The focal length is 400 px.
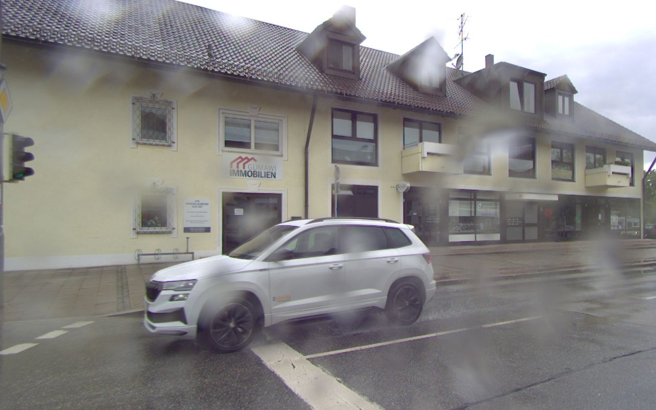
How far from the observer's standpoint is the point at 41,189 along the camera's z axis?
12049 millimetres

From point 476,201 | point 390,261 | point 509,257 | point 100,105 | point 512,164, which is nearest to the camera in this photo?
point 390,261

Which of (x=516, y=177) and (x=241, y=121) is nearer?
(x=241, y=121)

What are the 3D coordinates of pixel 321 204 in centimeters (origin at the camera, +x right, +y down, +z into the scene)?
(-22, 0, 1580)

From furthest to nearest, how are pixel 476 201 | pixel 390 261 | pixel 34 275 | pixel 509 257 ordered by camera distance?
pixel 476 201 → pixel 509 257 → pixel 34 275 → pixel 390 261

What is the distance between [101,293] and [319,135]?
893 centimetres

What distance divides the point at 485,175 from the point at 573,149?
24.5 feet

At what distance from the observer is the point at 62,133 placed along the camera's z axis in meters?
12.3

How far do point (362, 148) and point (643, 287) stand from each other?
10.9 m

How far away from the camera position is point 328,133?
52.7 ft

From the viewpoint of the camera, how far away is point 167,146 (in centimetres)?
1350

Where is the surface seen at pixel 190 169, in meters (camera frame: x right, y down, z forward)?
(-4.54, -1.12, 13.79)

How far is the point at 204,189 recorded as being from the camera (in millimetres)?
13971

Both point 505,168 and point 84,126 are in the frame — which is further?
point 505,168

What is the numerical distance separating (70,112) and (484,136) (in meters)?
17.3

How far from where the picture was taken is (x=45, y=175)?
39.7 feet

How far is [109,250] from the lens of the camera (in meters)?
12.7

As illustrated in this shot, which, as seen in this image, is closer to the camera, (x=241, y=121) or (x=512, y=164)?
(x=241, y=121)

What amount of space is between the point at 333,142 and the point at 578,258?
10.6 metres

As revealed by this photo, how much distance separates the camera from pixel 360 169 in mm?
16585

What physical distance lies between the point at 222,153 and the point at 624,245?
72.0 feet

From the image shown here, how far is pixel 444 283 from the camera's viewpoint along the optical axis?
20.7 ft

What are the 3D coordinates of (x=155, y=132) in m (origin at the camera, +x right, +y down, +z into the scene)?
(-5.67, -2.29, 13.80)
